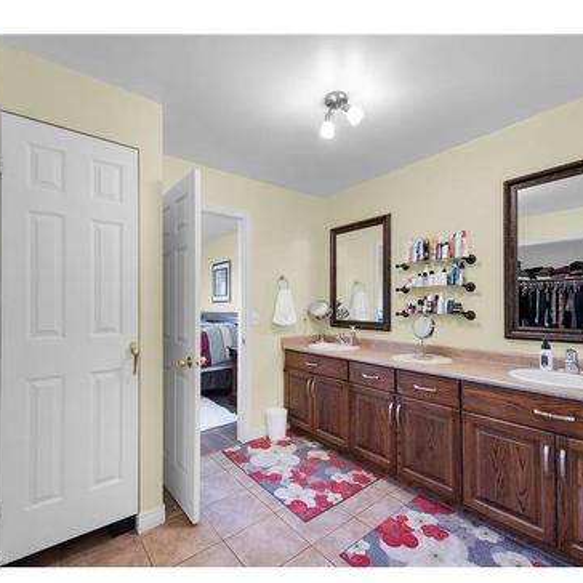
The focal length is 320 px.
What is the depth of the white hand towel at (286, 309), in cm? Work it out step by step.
Edge pixels: (284, 288), (284, 326)
True size ~ 35.6 cm
Apparent size = 326 - 288 = 38 px
Distance = focal length * true size / apparent size = 320 * 35.6 / 38 = 299.8 cm
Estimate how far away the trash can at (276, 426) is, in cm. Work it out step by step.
Edge pixels: (276, 407), (276, 442)
True size ~ 30.3 cm
Apparent size = 442 - 407 = 35 px
Distance = focal length * true size / apparent size = 320 * 30.3 / 35 = 277.0 cm
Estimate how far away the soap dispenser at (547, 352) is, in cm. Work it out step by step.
Edge pixels: (546, 337), (546, 370)
True size ~ 18.2 cm
Apparent size = 370 - 337 = 33 px
Distance = focal length * true size / apparent size = 320 * 18.2 / 33 = 176.5 cm
